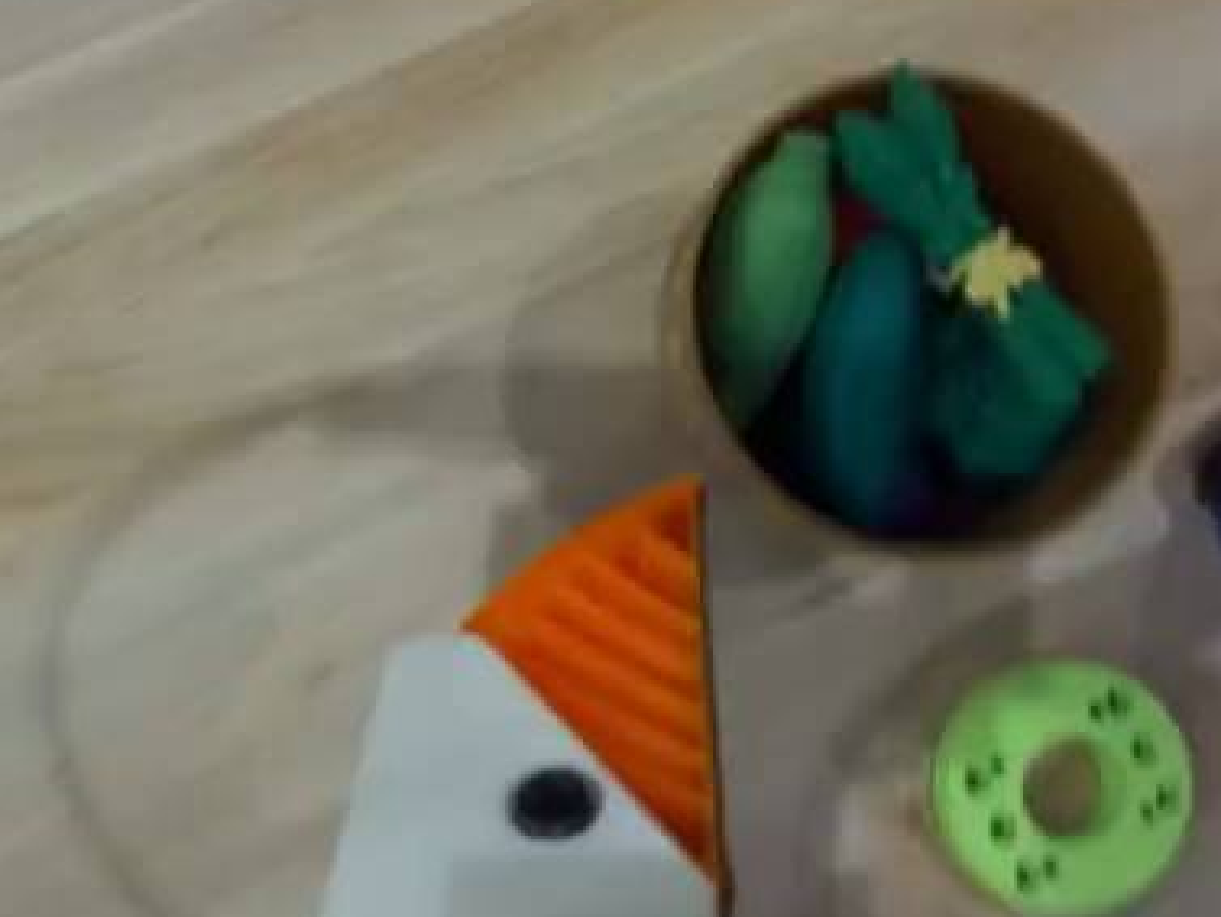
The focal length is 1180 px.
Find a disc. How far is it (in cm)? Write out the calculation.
Pixel: (1060, 785)
Endpoints: (934, 792), (1193, 792)
Size in the image = 1193 − 934 = 259 px
True size ≈ 9.4 cm
Distance from the camera = focal length × true size / size in the image = 1180 × 9.4 / 259 = 42.8 cm
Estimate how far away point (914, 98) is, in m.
0.36
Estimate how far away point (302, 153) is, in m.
0.42
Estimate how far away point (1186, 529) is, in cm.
44.5
